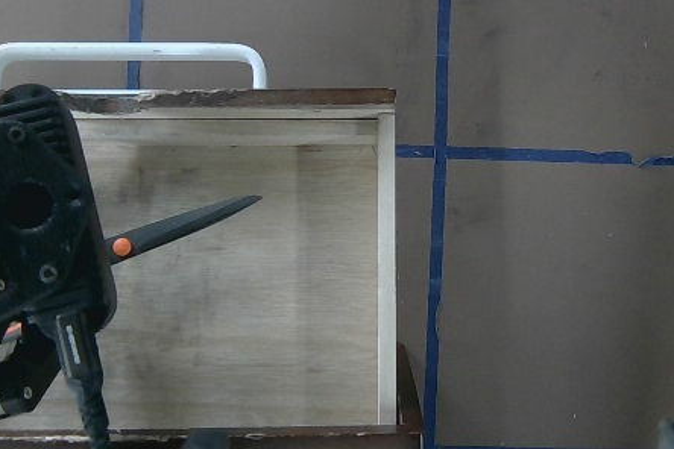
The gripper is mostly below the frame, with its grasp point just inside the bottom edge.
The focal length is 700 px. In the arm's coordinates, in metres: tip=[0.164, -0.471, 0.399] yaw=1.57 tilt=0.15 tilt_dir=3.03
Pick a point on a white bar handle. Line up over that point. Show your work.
White bar handle: at (5, 53)
Going straight down, the gripper lands at: (397, 281)
Offset right in the image ~ -0.232 m
Offset up in the image ~ 0.153 m
Image right, in the arm's axes = (cos(yaw), sin(yaw)) = (cos(1.57), sin(1.57)) = (0.001, 1.000)
Image up, in the arm's axes = (-sin(yaw), cos(yaw)) = (-1.000, 0.001)
Move = offset right * image right + offset up * image up = -0.232 * (0.001, 1.000) + 0.153 * (-1.000, 0.001) = (-0.153, -0.232) m
Goal = tip + move = (0.164, -0.471) + (-0.153, -0.232) = (0.011, -0.703) m
Length of the move = sqrt((-0.153)**2 + (-0.232)**2) = 0.278 m
Lined up to begin with (within 0.02 m)? 0.278 >= 0.02, so no
